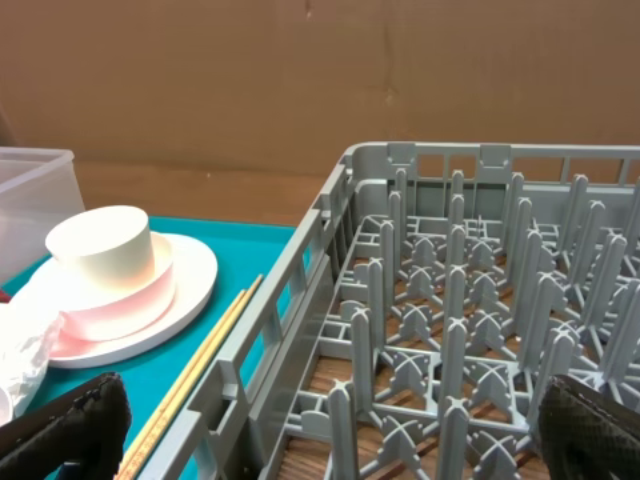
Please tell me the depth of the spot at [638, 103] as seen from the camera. approximately 18.9 in
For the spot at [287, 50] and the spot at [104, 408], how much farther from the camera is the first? approximately 19.9 in
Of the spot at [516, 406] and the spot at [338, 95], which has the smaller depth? the spot at [516, 406]
